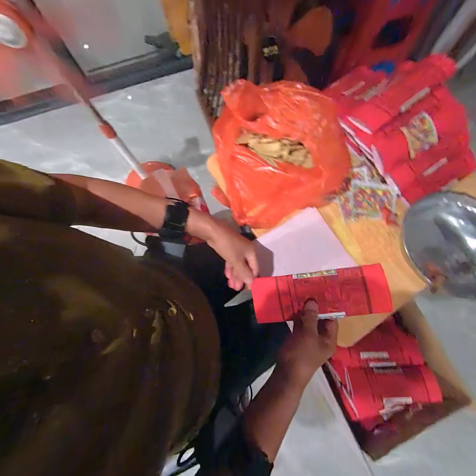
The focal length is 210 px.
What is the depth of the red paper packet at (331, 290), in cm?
36.2
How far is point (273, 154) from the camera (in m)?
0.45
